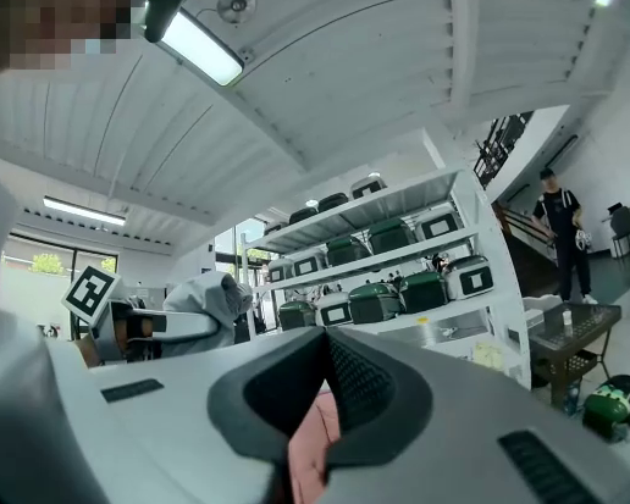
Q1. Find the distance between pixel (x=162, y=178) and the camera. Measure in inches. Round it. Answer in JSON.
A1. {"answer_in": 77}

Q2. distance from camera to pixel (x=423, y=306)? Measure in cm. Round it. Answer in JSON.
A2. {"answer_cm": 104}

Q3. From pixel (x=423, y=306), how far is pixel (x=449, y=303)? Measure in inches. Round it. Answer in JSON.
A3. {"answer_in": 7}

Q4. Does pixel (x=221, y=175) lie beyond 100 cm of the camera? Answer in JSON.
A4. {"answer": true}

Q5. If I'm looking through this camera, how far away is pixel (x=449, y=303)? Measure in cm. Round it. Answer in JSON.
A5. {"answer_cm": 100}

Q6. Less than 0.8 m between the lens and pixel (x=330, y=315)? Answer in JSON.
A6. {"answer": false}

